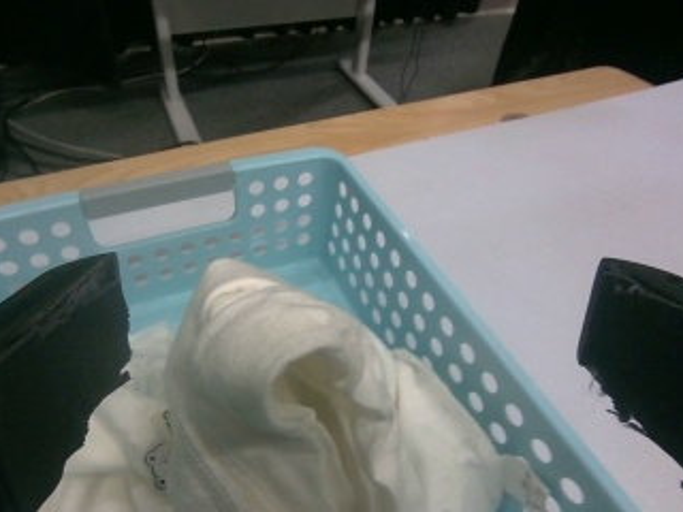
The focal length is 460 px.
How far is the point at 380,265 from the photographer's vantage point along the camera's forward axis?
0.828ft

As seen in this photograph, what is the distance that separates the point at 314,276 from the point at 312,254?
1.5cm

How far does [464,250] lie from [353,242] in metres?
0.112

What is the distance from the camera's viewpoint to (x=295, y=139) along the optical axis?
476mm

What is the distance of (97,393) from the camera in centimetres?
7.4

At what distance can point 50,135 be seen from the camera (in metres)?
1.483

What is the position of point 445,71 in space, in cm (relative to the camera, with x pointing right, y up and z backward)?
(45.6, 82.1, -209.1)

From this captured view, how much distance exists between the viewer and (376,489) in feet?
0.463

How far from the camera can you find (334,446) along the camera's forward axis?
5.71 inches

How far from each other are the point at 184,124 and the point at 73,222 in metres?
1.413

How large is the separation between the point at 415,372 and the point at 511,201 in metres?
0.238

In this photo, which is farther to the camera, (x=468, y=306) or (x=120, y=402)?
(x=468, y=306)

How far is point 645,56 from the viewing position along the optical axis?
3.669 ft

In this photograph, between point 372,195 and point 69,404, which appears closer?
point 69,404

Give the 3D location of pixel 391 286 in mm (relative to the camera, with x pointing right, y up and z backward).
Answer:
(26, -16, -246)

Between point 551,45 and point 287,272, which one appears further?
point 551,45

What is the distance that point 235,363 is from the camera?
0.116 metres
